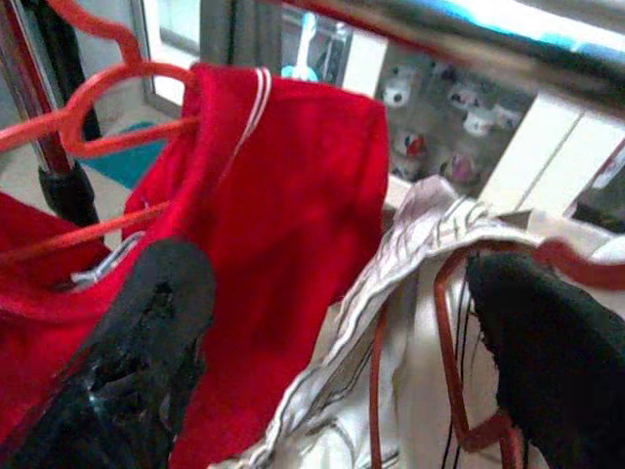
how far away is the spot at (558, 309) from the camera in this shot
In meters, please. 0.073
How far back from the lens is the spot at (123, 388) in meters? 0.061
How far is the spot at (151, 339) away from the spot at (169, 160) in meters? 0.186
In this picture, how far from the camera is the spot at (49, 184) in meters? 0.289
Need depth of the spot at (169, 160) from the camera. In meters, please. 0.234
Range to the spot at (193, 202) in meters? 0.199
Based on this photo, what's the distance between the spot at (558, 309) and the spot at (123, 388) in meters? 0.076
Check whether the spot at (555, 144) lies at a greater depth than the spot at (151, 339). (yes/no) yes
